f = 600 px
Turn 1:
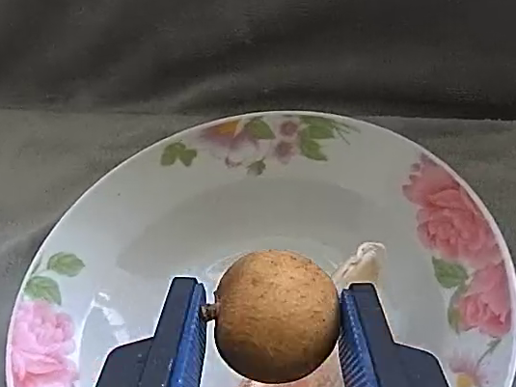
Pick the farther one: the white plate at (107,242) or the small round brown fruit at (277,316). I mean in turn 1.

the white plate

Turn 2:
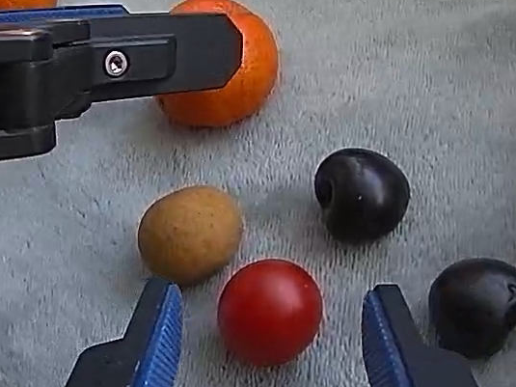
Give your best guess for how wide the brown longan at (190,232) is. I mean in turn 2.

about 0.028 m

